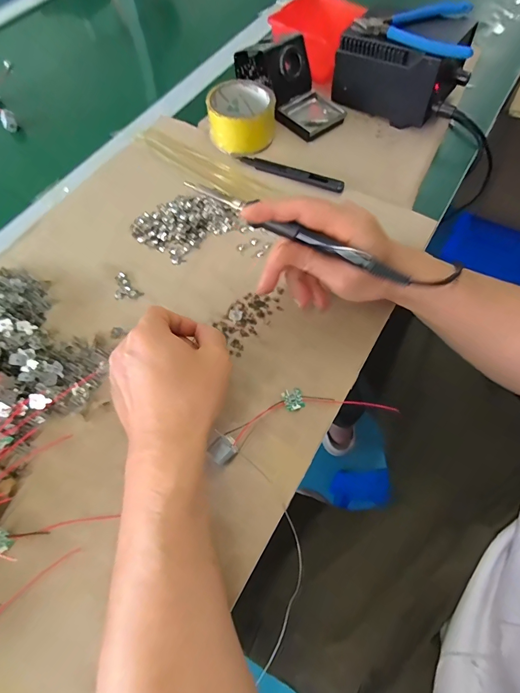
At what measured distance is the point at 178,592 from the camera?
0.716 feet

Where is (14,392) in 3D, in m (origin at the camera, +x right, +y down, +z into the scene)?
(-0.218, 0.041, 0.326)

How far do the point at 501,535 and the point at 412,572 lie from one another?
92 mm

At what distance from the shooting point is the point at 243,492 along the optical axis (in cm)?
30.6

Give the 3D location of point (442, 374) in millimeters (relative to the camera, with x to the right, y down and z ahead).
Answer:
(259, 40, 522)

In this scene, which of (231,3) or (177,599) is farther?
(231,3)

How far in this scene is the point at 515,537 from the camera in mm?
331

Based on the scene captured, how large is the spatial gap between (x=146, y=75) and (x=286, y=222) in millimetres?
1074

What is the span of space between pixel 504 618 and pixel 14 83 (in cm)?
145.0

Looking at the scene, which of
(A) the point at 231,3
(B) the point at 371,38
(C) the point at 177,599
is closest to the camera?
(C) the point at 177,599

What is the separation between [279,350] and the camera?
1.179 ft

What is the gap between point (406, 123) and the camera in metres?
0.497

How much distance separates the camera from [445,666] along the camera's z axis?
29.5cm

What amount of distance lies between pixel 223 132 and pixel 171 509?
0.444 metres

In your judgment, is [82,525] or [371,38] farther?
[371,38]

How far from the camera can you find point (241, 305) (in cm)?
38.2

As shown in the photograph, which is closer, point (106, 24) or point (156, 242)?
point (156, 242)

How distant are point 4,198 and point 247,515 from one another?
4.196ft

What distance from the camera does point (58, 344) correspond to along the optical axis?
1.163 ft

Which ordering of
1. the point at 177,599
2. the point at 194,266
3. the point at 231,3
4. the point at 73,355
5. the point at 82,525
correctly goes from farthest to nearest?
the point at 231,3 → the point at 194,266 → the point at 73,355 → the point at 82,525 → the point at 177,599

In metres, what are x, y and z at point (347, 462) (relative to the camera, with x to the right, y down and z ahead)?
(0.235, 0.311, 0.986)

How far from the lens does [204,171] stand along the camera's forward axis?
1.552ft

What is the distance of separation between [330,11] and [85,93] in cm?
81.7
